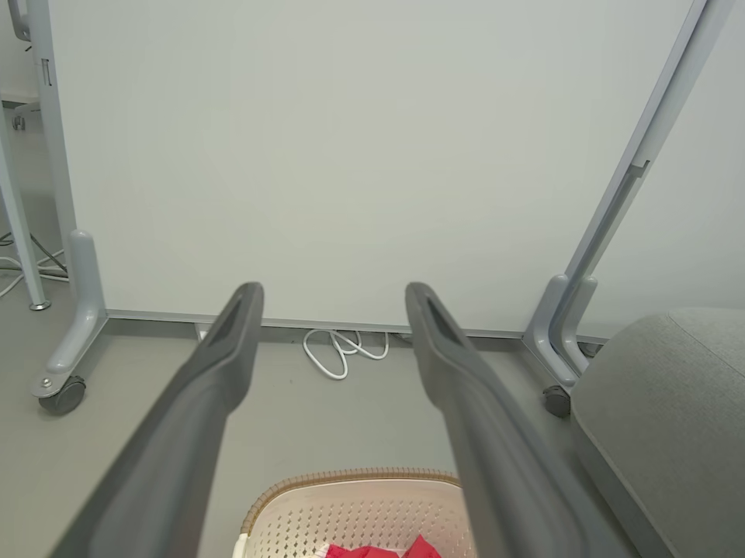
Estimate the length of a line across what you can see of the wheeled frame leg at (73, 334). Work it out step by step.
Actual size: about 27.3 cm
Opposite edges: (53, 412), (95, 251)
Apparent size = sqrt((95 - 53)^2 + (412 - 251)^2) = 166 px
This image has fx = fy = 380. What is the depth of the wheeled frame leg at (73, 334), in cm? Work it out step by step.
Distance = focal length * actual size / apparent size = 380 * 27.3 / 166 = 62.5 cm
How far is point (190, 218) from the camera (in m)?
0.657
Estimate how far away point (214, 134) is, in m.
0.595
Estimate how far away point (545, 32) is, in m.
0.578
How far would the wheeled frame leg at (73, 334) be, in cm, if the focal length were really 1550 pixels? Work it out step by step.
Distance = focal length * actual size / apparent size = 1550 * 27.3 / 166 = 254.9 cm
